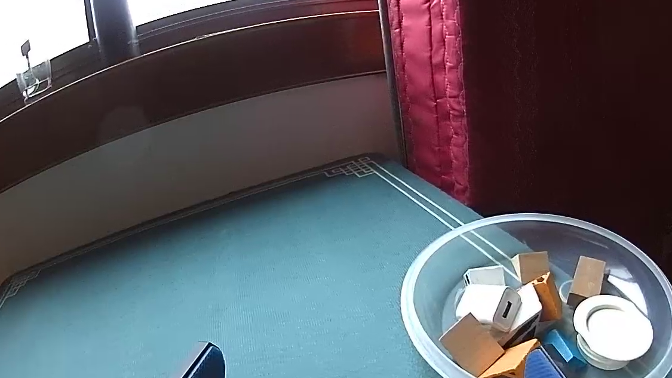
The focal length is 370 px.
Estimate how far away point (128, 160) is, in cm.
47.8
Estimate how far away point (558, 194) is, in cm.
47.8
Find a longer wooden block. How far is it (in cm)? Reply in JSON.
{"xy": [546, 288], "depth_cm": 24.6}
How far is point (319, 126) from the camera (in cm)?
59.3
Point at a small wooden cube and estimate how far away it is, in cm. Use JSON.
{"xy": [589, 275], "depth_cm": 28.1}
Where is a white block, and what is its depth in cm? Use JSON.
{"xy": [493, 304], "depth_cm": 24.0}
